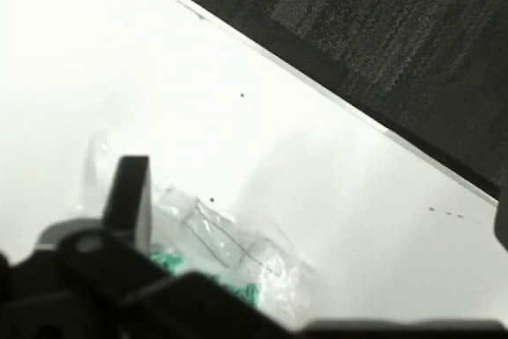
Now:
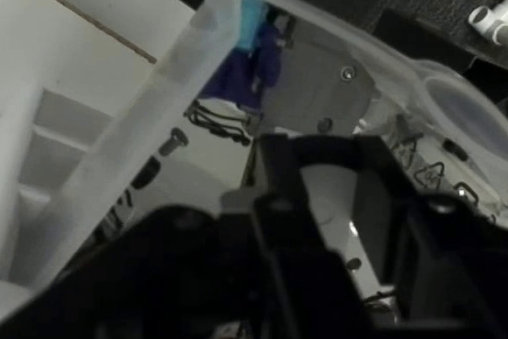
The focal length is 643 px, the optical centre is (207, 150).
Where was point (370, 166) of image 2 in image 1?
on the gripper
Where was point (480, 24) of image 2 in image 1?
out of view
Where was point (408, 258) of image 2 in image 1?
on the gripper
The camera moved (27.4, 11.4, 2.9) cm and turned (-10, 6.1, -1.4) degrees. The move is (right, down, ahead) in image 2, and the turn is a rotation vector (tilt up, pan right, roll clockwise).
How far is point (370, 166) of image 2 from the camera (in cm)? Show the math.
Match in image 1: it moves with the camera, so can't triangulate
Estimated depth ~ 15.1 cm
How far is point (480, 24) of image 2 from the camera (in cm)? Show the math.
Match in image 1: out of view, so can't triangulate
Estimated depth ~ 117.8 cm
